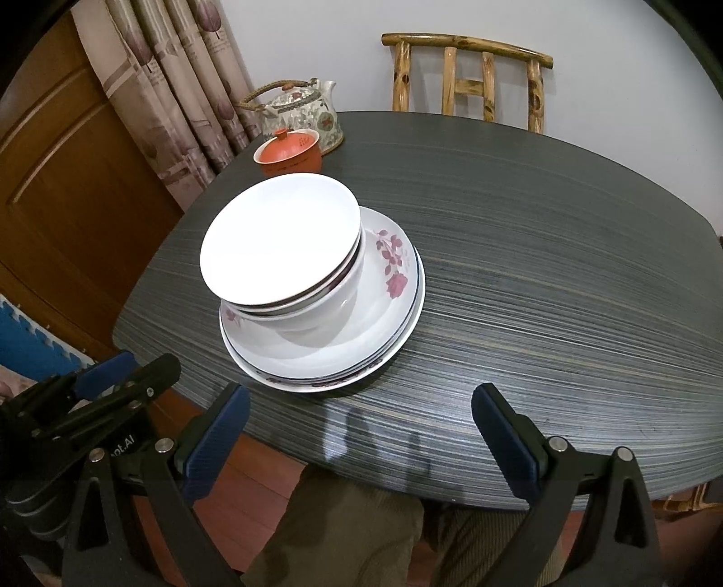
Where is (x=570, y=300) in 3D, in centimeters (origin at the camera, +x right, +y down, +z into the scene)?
(19.7, -0.6, 21.4)

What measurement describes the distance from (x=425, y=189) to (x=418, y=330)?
0.598ft

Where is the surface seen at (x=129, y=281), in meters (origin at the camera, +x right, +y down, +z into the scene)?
(-0.782, -0.084, 0.697)

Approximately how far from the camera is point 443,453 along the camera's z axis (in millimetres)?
175

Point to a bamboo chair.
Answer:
[470,72]

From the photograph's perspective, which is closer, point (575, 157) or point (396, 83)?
point (575, 157)

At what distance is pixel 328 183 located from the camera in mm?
166

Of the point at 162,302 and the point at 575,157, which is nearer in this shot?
the point at 162,302

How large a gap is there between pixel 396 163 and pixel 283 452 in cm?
36.2

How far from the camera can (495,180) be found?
307 millimetres

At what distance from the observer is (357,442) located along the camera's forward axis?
187 mm

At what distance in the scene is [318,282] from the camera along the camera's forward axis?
13.4 centimetres

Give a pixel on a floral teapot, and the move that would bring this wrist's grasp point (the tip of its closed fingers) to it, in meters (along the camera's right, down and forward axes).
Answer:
[307,113], offset (-0.081, -0.313, 0.197)

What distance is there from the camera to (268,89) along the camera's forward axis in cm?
35.8

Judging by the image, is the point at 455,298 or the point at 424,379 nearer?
the point at 424,379

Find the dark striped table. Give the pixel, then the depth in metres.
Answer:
(542,270), 0.234 metres

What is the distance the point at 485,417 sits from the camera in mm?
92

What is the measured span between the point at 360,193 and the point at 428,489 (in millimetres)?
313

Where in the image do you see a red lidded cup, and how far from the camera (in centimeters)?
(289, 151), 28.4 centimeters

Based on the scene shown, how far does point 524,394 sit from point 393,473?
115 millimetres

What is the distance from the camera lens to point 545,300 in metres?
0.219
